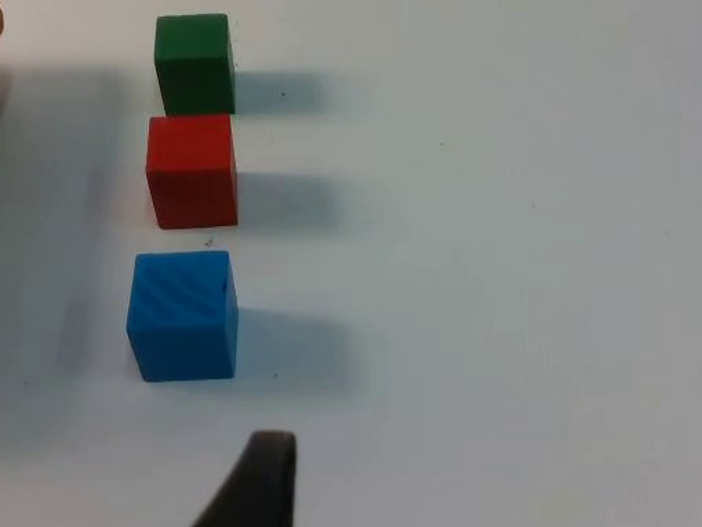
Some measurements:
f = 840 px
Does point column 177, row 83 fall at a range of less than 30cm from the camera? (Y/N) N
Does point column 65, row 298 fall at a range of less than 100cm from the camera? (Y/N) Y
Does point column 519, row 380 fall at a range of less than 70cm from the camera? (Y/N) Y
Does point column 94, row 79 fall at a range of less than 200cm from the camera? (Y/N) Y
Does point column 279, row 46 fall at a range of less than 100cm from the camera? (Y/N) Y
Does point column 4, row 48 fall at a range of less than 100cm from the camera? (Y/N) Y
